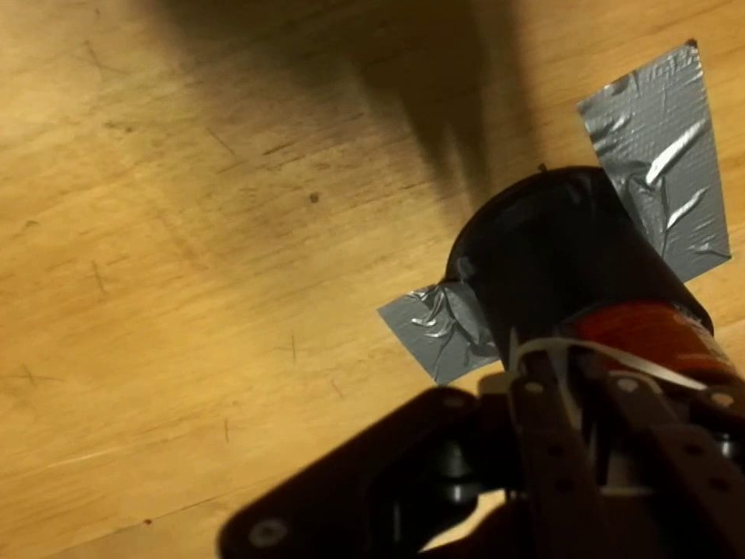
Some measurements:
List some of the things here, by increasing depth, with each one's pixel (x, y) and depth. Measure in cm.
silver duct tape: [649, 129], 23.4 cm
silver duct tape: [443, 326], 28.1 cm

